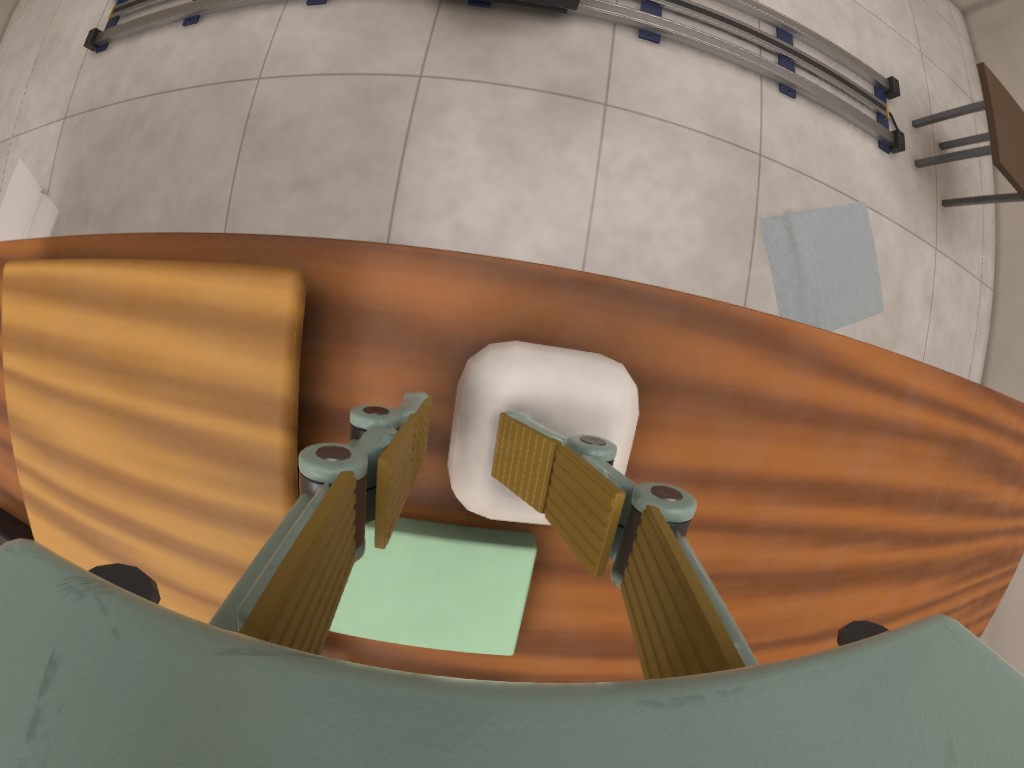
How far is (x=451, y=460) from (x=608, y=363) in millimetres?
97

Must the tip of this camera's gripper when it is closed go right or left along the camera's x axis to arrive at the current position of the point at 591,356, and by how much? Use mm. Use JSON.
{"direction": "right", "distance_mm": 54}

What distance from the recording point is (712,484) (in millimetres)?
285

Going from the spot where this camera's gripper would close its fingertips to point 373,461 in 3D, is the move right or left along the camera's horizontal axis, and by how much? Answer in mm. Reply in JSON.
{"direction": "left", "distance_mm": 33}

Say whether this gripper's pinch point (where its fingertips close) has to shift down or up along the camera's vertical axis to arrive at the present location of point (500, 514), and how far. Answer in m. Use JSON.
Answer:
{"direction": "down", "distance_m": 0.039}

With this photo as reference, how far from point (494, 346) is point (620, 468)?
0.092 meters

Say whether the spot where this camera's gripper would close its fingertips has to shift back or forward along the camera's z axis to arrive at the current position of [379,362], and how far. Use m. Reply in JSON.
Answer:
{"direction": "forward", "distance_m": 0.057}

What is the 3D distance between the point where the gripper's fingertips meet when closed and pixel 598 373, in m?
0.068

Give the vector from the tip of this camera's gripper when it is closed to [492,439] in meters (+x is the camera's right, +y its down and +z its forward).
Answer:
(0.003, -0.003, 0.015)

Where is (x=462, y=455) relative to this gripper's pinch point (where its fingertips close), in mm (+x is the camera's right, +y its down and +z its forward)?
(-13, 7, 24)

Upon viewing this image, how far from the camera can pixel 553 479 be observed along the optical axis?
0.168 metres

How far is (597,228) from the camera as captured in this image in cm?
96.8

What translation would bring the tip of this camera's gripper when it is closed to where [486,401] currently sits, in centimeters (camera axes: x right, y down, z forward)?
(0.0, -2.1, 1.2)

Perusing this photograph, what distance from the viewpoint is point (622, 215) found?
0.965 metres

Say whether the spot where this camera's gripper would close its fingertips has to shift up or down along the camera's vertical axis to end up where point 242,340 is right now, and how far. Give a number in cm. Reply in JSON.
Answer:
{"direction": "up", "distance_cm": 5.3}

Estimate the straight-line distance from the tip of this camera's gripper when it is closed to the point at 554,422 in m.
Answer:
0.037

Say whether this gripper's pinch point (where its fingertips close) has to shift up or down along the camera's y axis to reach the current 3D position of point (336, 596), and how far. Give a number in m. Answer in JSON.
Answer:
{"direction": "down", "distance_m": 0.025}

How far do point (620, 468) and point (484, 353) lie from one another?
3.68 inches

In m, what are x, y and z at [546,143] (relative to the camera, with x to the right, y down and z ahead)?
(0.080, -0.560, 0.920)

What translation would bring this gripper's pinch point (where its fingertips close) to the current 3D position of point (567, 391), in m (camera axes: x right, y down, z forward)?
(0.039, -0.026, 0.013)
